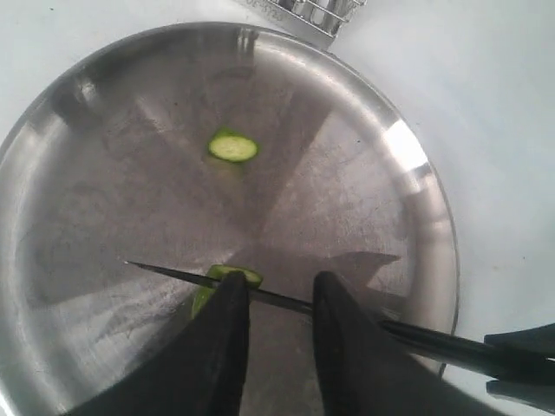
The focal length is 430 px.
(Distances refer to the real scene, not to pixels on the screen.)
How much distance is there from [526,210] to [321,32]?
0.644 ft

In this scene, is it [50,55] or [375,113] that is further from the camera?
[375,113]

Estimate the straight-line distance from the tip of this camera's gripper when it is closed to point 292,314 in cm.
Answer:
11.8

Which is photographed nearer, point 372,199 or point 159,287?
point 159,287

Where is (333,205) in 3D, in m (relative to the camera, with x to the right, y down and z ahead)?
(0.035, 0.011, 0.261)

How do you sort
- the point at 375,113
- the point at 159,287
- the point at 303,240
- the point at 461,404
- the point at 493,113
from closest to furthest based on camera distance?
1. the point at 461,404
2. the point at 159,287
3. the point at 303,240
4. the point at 375,113
5. the point at 493,113

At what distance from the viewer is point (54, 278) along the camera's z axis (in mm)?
197

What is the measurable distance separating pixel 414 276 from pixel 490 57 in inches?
7.87

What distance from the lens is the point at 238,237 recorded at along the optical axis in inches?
9.20

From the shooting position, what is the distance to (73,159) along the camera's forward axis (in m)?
0.213

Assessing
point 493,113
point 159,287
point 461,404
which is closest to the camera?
point 461,404

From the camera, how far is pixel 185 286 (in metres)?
0.216

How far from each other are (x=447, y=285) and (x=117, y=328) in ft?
0.640

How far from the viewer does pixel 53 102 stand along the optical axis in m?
0.214

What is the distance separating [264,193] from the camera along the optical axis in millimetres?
247

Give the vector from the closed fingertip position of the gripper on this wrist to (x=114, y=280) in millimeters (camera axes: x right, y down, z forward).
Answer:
(-79, 12, 86)

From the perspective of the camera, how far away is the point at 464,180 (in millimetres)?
303

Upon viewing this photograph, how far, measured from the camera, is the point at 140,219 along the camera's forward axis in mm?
218

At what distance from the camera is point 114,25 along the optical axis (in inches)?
9.59

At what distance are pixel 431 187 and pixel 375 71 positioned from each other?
9.0 cm

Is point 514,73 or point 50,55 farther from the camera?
point 514,73

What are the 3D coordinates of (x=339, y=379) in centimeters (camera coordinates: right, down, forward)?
(1.5, 4.5, 10.1)

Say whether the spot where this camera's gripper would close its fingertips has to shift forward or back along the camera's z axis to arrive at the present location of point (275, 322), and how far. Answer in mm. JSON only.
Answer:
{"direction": "forward", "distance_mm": 107}

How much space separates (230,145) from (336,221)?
79 millimetres

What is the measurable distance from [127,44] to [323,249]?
158 millimetres

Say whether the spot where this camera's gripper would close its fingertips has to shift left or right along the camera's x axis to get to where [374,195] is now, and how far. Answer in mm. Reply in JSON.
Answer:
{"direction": "right", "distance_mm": 61}

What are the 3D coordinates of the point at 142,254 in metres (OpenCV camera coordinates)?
(-0.067, 0.033, 0.213)
